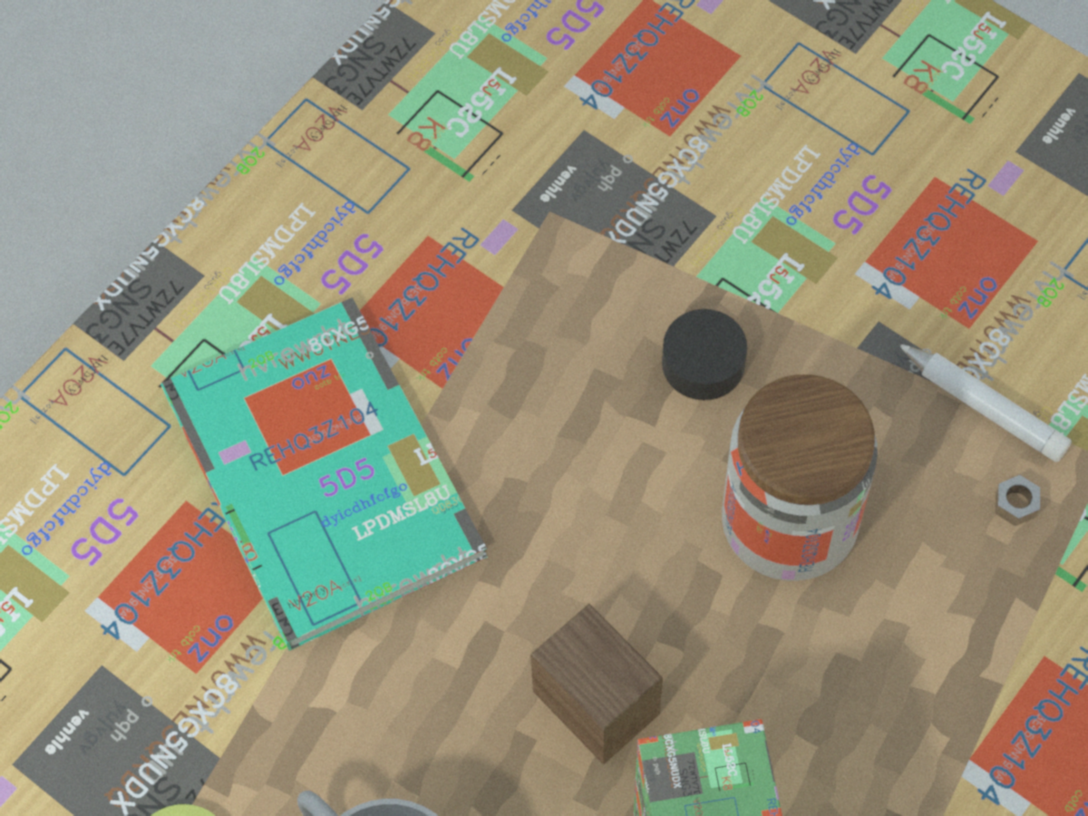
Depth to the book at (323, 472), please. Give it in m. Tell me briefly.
1.47 metres.
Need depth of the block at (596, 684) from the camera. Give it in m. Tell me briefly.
It's 1.35 metres away.
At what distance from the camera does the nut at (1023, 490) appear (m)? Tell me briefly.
1.47 metres from the camera.
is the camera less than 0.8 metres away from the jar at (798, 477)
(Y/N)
N
